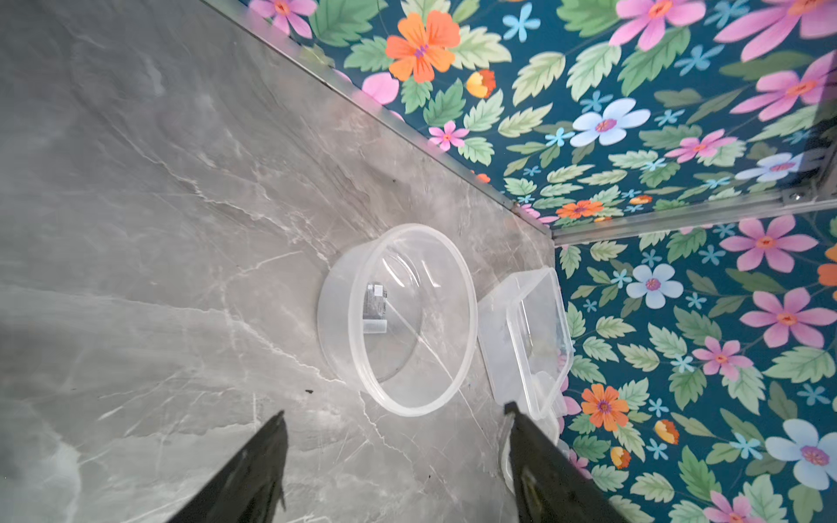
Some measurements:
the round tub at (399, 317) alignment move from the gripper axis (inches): left by 0.3, down by 4.7
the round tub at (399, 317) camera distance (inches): 13.5
